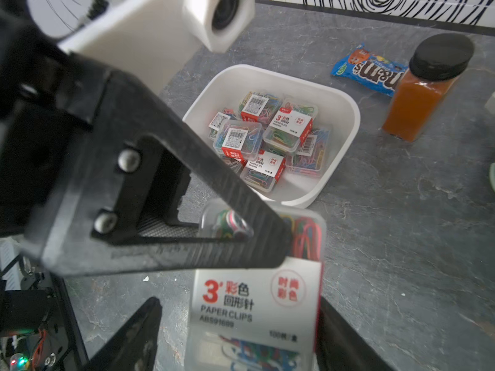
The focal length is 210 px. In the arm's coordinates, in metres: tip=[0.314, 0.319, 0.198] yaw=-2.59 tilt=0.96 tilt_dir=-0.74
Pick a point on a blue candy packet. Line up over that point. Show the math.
Blue candy packet: pixel (369, 69)
Going straight down, the gripper lands at: (237, 303)
Gap right in the image ≈ 0.145 m
Gap up in the image ≈ 0.283 m
Image right, in the arm's axes = (cos(yaw), sin(yaw)) = (cos(-2.59), sin(-2.59)) = (-0.852, -0.524)
Image up, in the arm's axes = (-sin(yaw), cos(yaw)) = (0.524, -0.852)
Move = gap right · image right + gap up · image up = 0.145 · (-0.852, -0.524) + 0.283 · (0.524, -0.852) = (0.025, -0.317) m
New position = tip + move = (0.314, 0.319) + (0.025, -0.317) = (0.339, 0.002) m
Length of the move = √(0.025² + (-0.317)²) = 0.318 m
Lined up already (within 0.02 m)? 0.318 ≥ 0.02, so no
